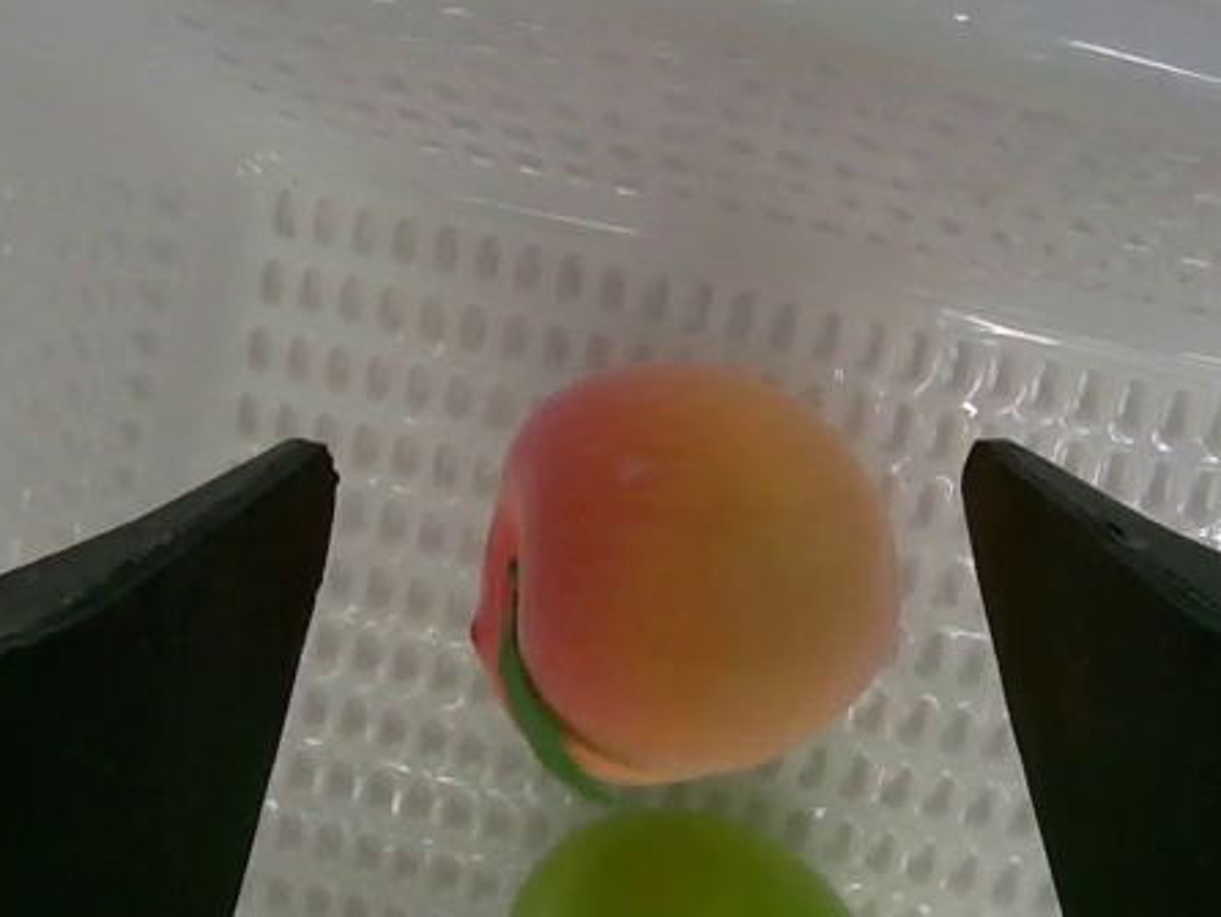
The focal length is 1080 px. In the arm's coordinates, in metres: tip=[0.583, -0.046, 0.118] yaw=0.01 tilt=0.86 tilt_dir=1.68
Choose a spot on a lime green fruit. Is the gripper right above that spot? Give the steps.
Lime green fruit: at (647, 885)
Going straight down, the gripper lands at: (666, 433)
Offset right in the image ≈ -0.005 m
Offset up in the image ≈ -0.085 m
Image right, in the arm's axes = (cos(yaw), sin(yaw)) = (cos(0.01), sin(0.01)) = (1.000, 0.010)
Image up, in the arm's axes = (-sin(yaw), cos(yaw)) = (-0.010, 1.000)
Move = offset right × image right + offset up × image up = -0.005 × (1.000, 0.010) + (-0.085) × (-0.010, 1.000) = (-0.004, -0.085) m
Target = tip + move = (0.583, -0.046) + (-0.004, -0.085) = (0.579, -0.131) m
Length of the move = √((-0.004)² + (-0.085)²) = 0.085 m
Lined up (within 0.02 m)? 0.085 ≥ 0.02, so no
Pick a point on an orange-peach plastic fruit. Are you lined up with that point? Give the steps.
Orange-peach plastic fruit: at (688, 551)
Going straight down, the gripper lands at: (666, 433)
Offset right in the image ≈ 0.004 m
Offset up in the image ≈ -0.017 m
Image right, in the arm's axes = (cos(yaw), sin(yaw)) = (cos(0.01), sin(0.01)) = (1.000, 0.010)
Image up, in the arm's axes = (-sin(yaw), cos(yaw)) = (-0.010, 1.000)
Move = offset right × image right + offset up × image up = 0.004 × (1.000, 0.010) + (-0.017) × (-0.010, 1.000) = (0.004, -0.017) m
Target = tip + move = (0.583, -0.046) + (0.004, -0.017) = (0.587, -0.063) m
Length of the move = √(0.004² + (-0.017)²) = 0.017 m
Lined up (within 0.02 m)? 0.017 < 0.02, so yes
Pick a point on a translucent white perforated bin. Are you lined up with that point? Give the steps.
Translucent white perforated bin: at (214, 138)
Going straight down, the gripper lands at: (666, 433)
Offset right in the image ≈ -0.099 m
Offset up in the image ≈ 0.055 m
Image right, in the arm's axes = (cos(yaw), sin(yaw)) = (cos(0.01), sin(0.01)) = (1.000, 0.010)
Image up, in the arm's axes = (-sin(yaw), cos(yaw)) = (-0.010, 1.000)
Move = offset right × image right + offset up × image up = -0.099 × (1.000, 0.010) + 0.055 × (-0.010, 1.000) = (-0.100, 0.054) m
Target = tip + move = (0.583, -0.046) + (-0.100, 0.054) = (0.483, 0.008) m
Length of the move = √((-0.100)² + 0.054²) = 0.114 m
Lined up (within 0.02 m)? 0.114 ≥ 0.02, so no
